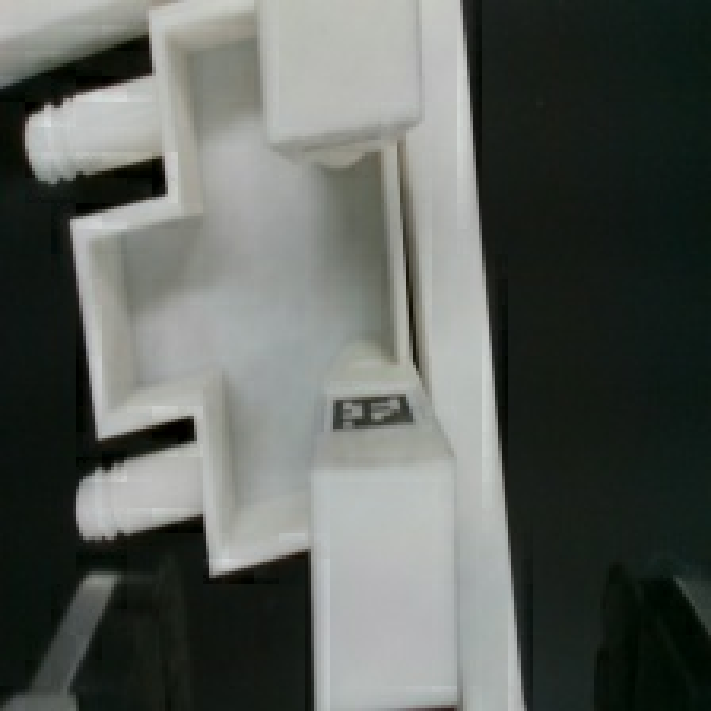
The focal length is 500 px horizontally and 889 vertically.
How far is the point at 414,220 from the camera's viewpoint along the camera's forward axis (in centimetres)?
15.8

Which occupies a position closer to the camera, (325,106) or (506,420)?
(325,106)

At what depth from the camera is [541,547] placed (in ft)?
0.648

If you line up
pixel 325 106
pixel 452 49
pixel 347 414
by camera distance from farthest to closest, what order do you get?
pixel 452 49 > pixel 347 414 > pixel 325 106

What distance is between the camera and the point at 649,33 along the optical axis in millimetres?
182

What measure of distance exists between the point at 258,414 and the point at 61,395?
0.073 m

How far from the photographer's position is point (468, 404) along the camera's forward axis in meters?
0.162

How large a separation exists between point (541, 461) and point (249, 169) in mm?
127

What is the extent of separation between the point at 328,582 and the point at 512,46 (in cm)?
13.3

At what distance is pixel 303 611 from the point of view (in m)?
0.197

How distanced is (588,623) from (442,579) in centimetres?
12.7

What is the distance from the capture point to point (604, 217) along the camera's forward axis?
0.187 meters

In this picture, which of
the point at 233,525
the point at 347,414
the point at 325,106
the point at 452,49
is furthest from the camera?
the point at 233,525

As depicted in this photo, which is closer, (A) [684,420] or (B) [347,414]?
(B) [347,414]

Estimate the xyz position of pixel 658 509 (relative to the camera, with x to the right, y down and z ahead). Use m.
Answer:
(0.117, 0.035, 0.197)

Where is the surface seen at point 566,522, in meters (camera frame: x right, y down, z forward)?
(0.081, 0.038, 0.197)

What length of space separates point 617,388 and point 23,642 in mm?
236

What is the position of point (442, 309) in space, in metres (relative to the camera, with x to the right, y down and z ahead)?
(0.026, -0.007, 0.160)

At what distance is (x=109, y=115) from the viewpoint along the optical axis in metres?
0.166

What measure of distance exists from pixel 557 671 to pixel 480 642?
54 mm

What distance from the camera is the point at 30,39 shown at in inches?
6.17

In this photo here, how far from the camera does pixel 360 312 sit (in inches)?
7.39
